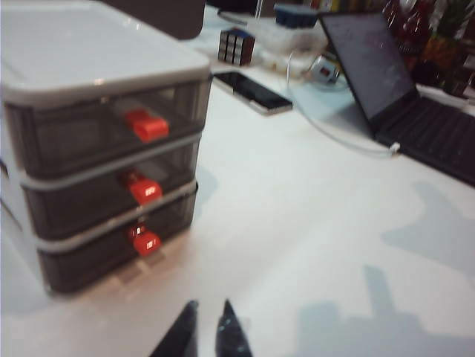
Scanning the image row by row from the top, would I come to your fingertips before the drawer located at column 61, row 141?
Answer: no
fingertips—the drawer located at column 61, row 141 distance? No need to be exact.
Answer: 133 mm
